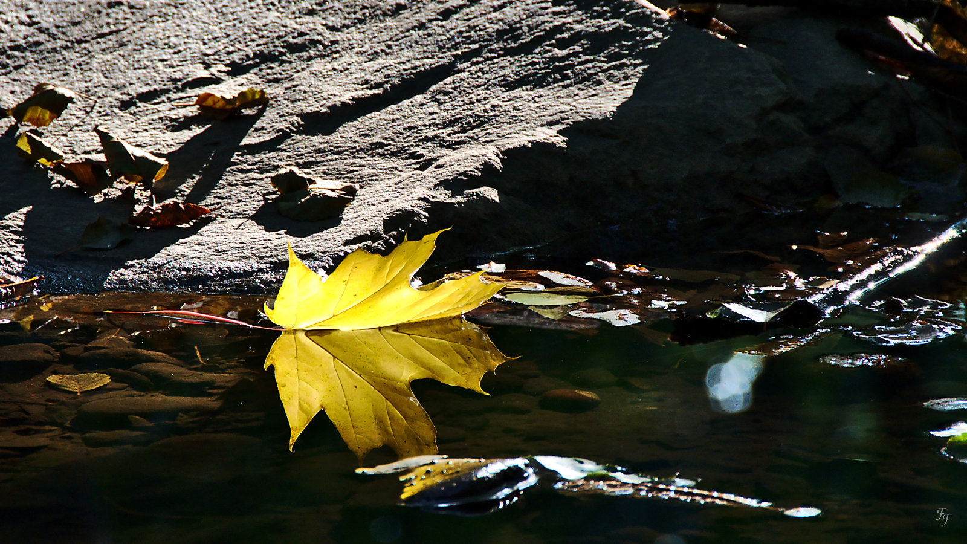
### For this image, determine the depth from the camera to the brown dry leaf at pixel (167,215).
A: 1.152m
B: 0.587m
B

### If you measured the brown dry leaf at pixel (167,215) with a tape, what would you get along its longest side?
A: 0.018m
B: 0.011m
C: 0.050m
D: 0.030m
C

